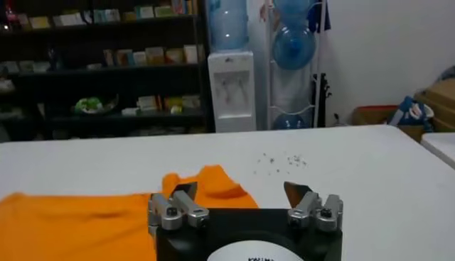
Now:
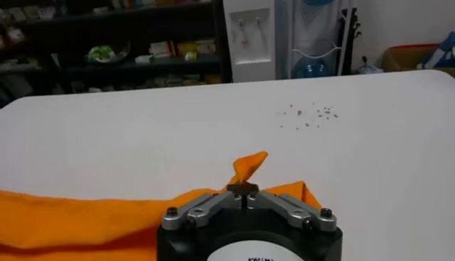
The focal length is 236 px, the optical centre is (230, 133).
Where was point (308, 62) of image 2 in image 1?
[286, 118]
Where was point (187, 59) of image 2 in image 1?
[172, 112]
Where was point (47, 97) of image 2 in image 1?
[28, 143]
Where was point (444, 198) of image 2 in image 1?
[401, 237]
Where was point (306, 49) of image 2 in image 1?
[283, 106]
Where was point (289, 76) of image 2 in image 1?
[269, 129]
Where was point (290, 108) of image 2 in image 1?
[263, 156]
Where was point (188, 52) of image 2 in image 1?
[174, 106]
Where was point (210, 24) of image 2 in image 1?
[196, 82]
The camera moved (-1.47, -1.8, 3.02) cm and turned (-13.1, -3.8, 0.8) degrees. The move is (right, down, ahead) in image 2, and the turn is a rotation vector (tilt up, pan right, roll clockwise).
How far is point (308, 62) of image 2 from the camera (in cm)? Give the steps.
Match in image 1: (286, 118)
Lens distortion: small
Without the rotation = (286, 118) rotated by (13.1, 3.8, -0.8) degrees = (305, 60)
Parallax in x = 305 - 308 = -3 px, too small to triangulate
Depth ≈ 163.2 cm
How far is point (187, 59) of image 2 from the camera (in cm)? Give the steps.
Match in image 1: (172, 112)
Lens distortion: small
Without the rotation = (172, 112) rotated by (13.1, 3.8, -0.8) degrees = (185, 57)
Parallax in x = 185 - 187 = -2 px, too small to triangulate
Depth ≈ 169.2 cm
